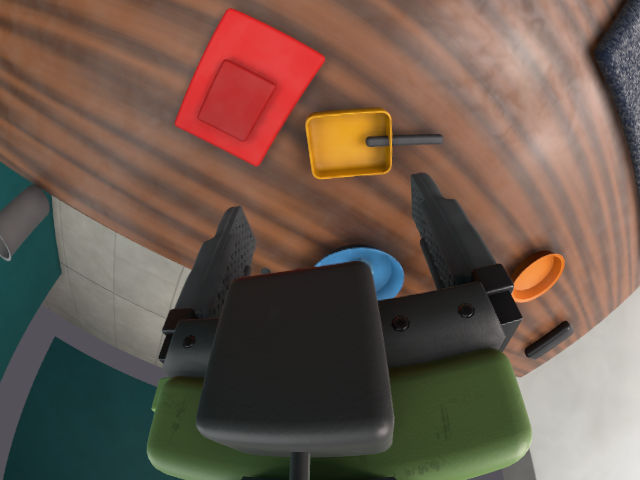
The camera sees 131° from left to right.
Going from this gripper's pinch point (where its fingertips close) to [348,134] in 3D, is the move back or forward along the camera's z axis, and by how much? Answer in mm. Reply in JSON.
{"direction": "forward", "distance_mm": 125}

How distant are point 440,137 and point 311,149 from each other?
138 mm

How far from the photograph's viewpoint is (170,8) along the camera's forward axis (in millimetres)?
186

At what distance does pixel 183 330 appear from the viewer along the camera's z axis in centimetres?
7.8

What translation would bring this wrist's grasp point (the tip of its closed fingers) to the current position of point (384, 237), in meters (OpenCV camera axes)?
(0.083, 0.014, 0.216)

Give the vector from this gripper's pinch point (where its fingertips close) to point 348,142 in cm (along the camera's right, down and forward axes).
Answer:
(2.6, -8.7, 13.1)

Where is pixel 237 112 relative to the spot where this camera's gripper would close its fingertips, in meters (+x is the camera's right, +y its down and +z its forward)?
(-0.085, -0.108, 0.091)

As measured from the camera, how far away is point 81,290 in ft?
5.463

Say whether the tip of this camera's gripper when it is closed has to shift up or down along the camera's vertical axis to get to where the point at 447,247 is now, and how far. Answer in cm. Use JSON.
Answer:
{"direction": "down", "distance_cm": 2.0}

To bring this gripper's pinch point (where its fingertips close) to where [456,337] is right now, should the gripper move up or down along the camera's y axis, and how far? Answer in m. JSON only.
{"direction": "down", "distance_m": 0.041}

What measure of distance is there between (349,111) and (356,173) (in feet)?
0.223

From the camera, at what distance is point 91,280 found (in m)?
1.576

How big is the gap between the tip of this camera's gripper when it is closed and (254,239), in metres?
0.048

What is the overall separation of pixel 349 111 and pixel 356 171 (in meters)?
0.068

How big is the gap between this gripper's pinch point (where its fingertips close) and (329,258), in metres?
0.212

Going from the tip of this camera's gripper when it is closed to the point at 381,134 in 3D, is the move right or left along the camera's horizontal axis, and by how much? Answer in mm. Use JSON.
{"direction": "right", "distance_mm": 61}

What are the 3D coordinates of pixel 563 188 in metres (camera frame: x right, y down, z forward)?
(0.373, -0.079, 0.312)

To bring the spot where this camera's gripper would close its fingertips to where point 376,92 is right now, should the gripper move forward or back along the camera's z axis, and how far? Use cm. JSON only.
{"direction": "forward", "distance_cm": 9.7}

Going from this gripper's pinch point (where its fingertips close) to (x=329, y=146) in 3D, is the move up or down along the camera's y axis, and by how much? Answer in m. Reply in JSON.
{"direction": "up", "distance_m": 0.084}

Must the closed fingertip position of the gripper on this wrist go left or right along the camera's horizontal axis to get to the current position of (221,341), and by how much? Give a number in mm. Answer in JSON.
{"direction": "left", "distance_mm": 23}
